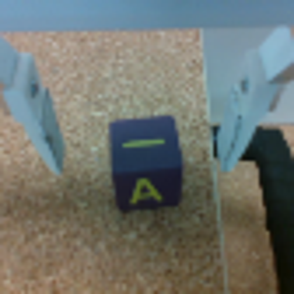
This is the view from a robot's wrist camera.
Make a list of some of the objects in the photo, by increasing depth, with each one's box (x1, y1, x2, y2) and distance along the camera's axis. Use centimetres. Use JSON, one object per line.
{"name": "dark blue cube", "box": [108, 116, 182, 210], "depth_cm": 17.8}
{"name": "black plastic part", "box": [242, 130, 294, 294], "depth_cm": 30.4}

